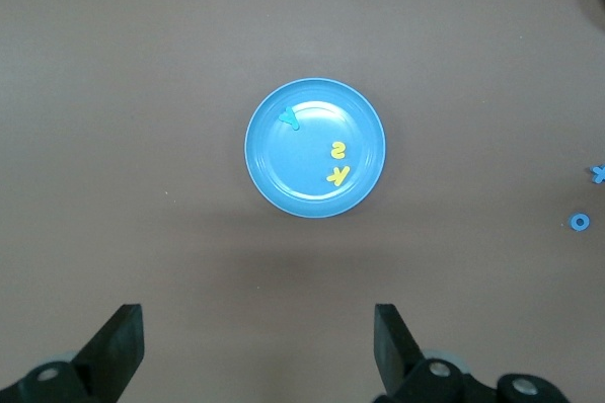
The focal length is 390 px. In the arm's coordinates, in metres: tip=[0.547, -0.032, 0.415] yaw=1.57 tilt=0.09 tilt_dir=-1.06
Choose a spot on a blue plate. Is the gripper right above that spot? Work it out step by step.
Blue plate: pixel (314, 135)
Going straight down, the gripper lands at: (301, 168)
Gap right in the picture ≈ 0.019 m
Gap up in the picture ≈ 0.048 m
Picture right, in the arm's axes = (cos(yaw), sin(yaw)) = (cos(1.57), sin(1.57)) = (0.001, 1.000)
Picture up, in the arm's axes = (-sin(yaw), cos(yaw)) = (-1.000, 0.001)
Move = gap right × picture right + gap up × picture up = 0.019 × (0.001, 1.000) + 0.048 × (-1.000, 0.001) = (-0.048, 0.019) m
Target = tip + move = (0.547, -0.032) + (-0.048, 0.019) = (0.499, -0.013) m
Length of the move = √((-0.048)² + 0.019²) = 0.052 m
Lined up (within 0.02 m)? 0.052 ≥ 0.02, so no
